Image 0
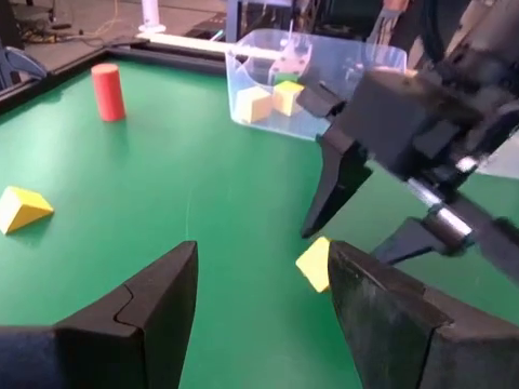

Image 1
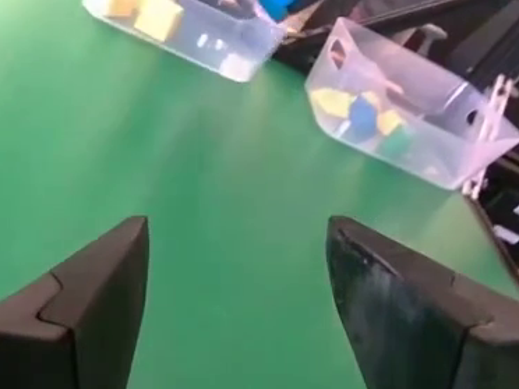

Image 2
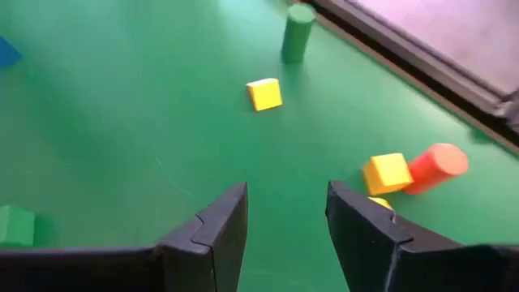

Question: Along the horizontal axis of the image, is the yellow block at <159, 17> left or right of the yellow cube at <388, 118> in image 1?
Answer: left

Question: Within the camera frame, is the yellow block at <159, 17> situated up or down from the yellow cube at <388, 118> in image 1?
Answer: up

